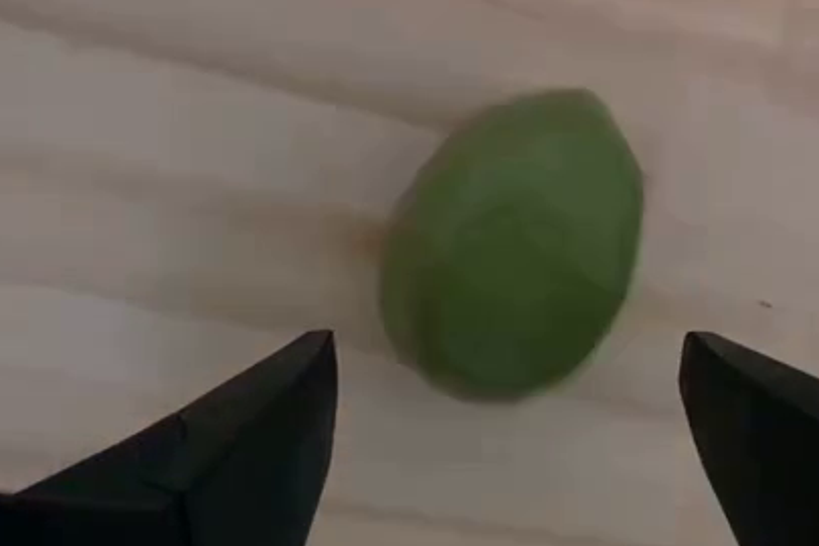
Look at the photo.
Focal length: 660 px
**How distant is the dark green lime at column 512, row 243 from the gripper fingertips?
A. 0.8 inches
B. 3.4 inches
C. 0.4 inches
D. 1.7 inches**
A

